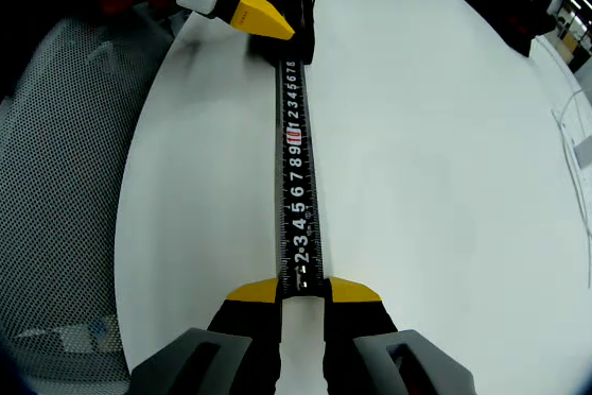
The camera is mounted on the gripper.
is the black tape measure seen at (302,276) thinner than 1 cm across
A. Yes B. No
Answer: B
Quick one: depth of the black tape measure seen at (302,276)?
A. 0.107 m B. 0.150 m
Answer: A
